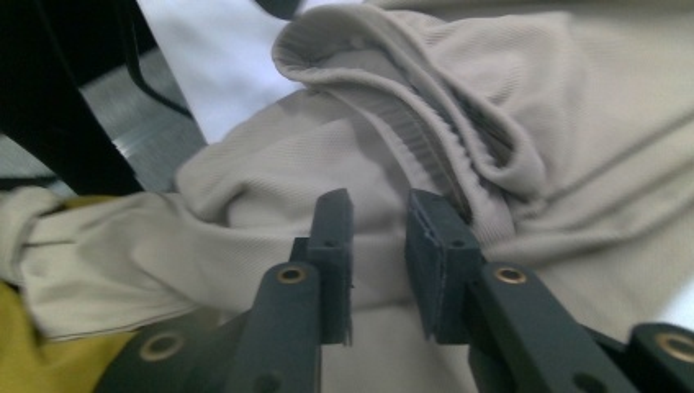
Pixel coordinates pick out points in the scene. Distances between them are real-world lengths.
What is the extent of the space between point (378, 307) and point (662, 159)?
93 mm

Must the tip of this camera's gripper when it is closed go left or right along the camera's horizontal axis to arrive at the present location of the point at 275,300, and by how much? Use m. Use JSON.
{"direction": "left", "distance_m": 0.021}

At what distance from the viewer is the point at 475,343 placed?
0.222ft

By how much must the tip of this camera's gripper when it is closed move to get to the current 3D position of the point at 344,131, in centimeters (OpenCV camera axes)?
(-1.0, -3.1, 2.1)

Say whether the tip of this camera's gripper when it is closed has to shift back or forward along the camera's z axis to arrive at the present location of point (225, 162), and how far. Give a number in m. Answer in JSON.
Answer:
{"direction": "forward", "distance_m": 0.037}

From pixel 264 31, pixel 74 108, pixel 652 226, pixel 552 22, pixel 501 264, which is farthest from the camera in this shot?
pixel 74 108

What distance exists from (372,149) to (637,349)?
0.09m

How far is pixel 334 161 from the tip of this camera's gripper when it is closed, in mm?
28

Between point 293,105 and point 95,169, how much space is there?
33.6cm

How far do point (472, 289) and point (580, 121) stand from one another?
86 millimetres

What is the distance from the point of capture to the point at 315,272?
67mm

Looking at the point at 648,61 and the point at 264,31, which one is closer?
the point at 648,61

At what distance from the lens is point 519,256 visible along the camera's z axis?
9.9cm

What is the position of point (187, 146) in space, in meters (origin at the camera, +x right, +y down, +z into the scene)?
(-0.532, -0.165, 1.186)

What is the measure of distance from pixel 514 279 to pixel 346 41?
0.428 ft

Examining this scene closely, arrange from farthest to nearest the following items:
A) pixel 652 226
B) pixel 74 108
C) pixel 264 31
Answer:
pixel 74 108 > pixel 264 31 > pixel 652 226

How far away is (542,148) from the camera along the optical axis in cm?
11.3

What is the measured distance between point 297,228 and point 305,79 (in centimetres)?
6.8

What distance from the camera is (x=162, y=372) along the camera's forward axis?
5.1 centimetres

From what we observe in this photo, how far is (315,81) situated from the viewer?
0.480ft

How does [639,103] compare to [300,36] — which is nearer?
[639,103]

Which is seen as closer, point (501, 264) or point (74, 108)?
point (501, 264)

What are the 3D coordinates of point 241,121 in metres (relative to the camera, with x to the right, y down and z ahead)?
(-0.054, -0.038, 0.182)

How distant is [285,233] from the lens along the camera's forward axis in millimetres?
116

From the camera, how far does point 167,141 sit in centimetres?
121.3

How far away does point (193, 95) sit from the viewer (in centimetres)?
20.0

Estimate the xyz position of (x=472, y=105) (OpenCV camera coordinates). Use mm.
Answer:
(43, -31, 123)
